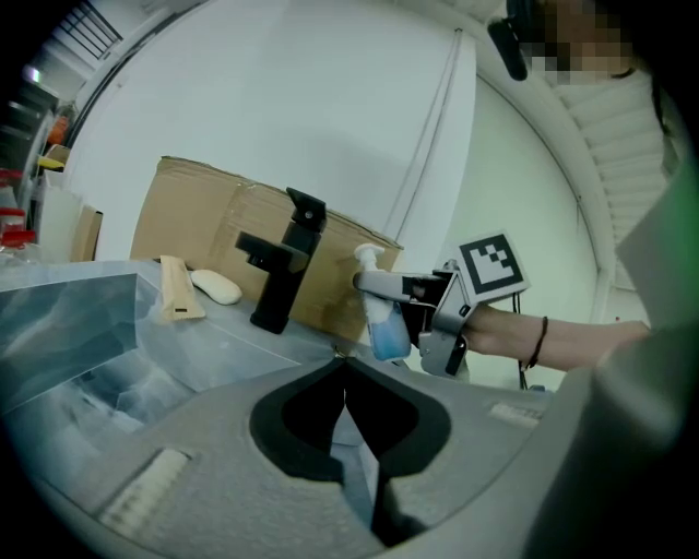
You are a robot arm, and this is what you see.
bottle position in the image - (386, 328)
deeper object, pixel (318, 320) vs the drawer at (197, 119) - No drawer visible
